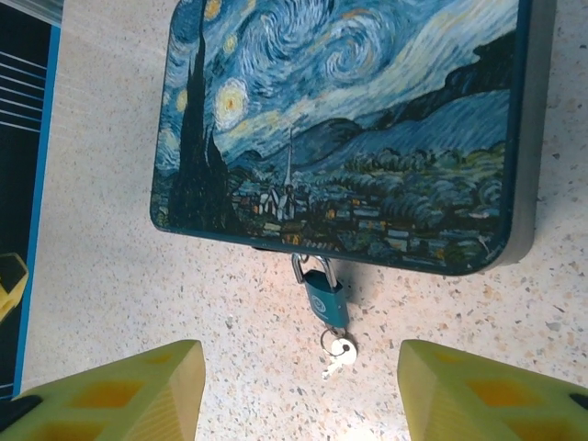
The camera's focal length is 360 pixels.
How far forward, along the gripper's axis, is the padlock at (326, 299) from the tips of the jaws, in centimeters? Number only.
7.4
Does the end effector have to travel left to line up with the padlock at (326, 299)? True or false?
false
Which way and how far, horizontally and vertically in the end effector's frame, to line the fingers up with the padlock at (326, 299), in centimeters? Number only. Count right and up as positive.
[1.4, -3.9]
